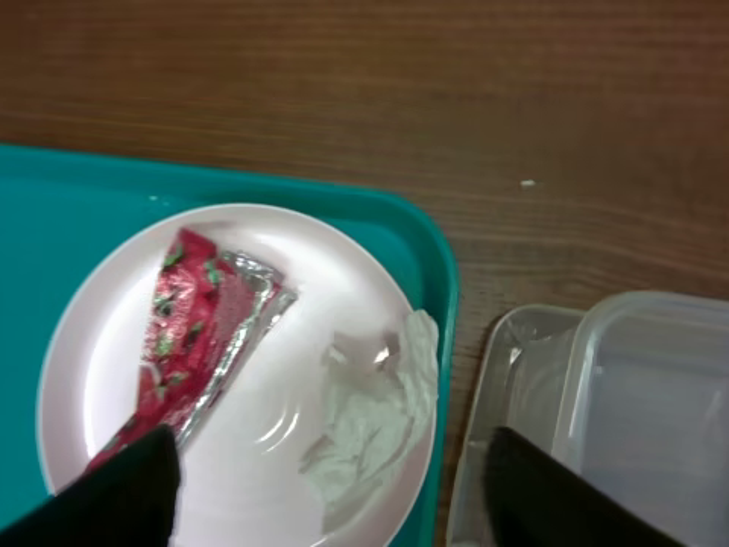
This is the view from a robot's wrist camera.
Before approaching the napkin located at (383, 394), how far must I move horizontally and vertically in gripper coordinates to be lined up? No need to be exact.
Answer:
Right by 24 mm / down by 73 mm
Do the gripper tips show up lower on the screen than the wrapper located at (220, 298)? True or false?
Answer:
True
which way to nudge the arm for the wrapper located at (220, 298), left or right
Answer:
Left
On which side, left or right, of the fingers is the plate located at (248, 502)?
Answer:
Left
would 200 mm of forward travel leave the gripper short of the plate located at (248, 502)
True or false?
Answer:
False
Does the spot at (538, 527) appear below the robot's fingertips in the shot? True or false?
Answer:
True
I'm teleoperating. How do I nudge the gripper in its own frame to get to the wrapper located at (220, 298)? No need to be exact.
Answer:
Left by 52 mm / down by 36 mm / forward by 132 mm
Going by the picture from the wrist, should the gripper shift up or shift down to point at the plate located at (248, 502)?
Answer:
Down
